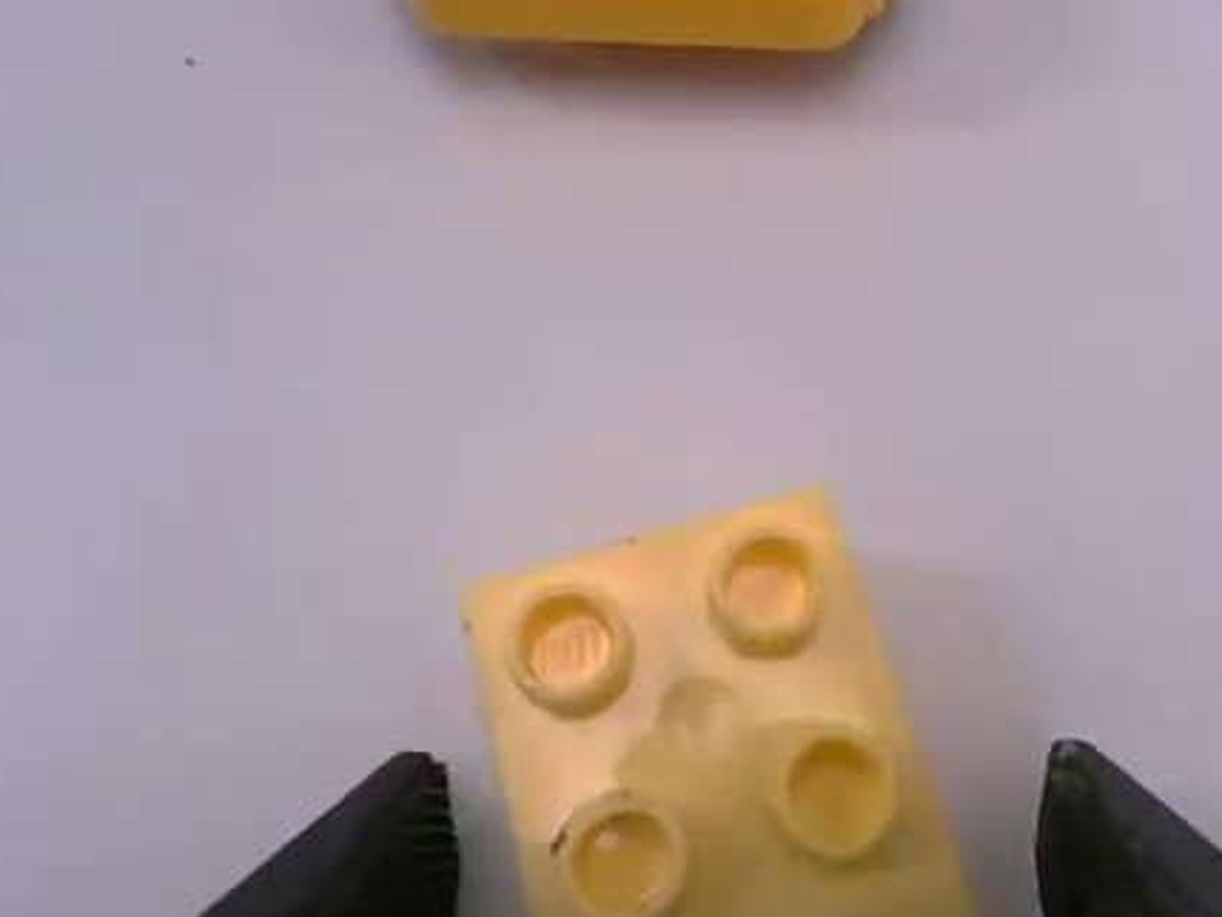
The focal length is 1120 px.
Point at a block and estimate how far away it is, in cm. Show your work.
Location: (747, 887)
Edges: (521, 868), (926, 772)
Apparent size = sqrt((926 - 521)^2 + (868 - 772)^2) = 416 px
Physical size ≈ 3.1 cm
Distance from the camera = focal length * physical size / apparent size = 1120 * 3.1 / 416 = 8.3 cm
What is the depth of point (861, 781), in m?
0.08
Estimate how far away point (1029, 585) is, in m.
0.11
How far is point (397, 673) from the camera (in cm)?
10.6
